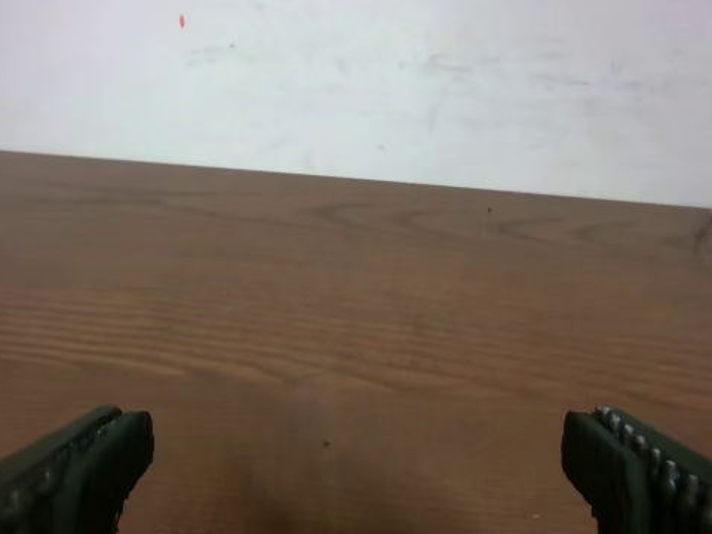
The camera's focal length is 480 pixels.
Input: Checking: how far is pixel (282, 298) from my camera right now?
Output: That's 39.3 centimetres.
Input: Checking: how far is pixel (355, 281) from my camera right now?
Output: That's 42.3 centimetres.
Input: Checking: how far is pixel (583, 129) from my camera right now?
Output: That's 56.6 centimetres.
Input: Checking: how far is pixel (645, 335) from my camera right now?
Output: That's 39.0 centimetres.
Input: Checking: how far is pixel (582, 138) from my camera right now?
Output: That's 57.2 centimetres.
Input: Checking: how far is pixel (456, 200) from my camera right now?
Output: That's 57.4 centimetres.
